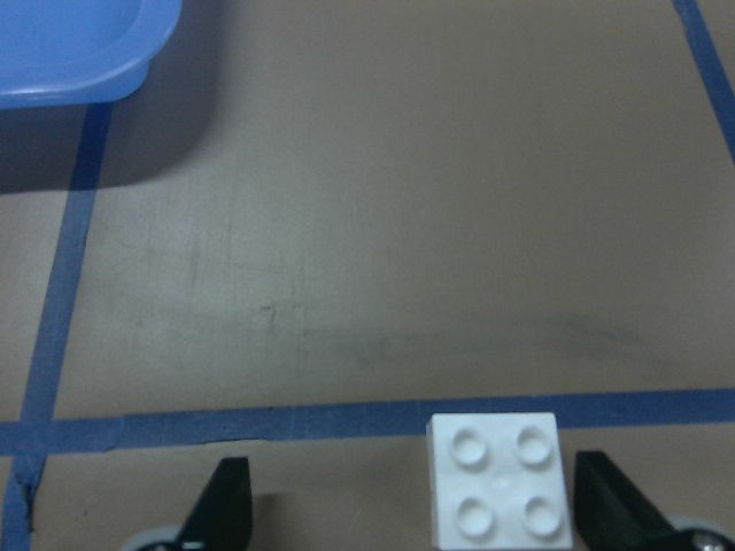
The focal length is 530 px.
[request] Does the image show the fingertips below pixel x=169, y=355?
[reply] Yes.
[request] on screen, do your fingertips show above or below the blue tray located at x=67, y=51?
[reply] The fingertips appear below the blue tray located at x=67, y=51 in the shot.
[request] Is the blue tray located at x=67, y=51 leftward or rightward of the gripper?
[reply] left
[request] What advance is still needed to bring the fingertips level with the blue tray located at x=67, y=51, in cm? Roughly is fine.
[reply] About 7cm along the axis.
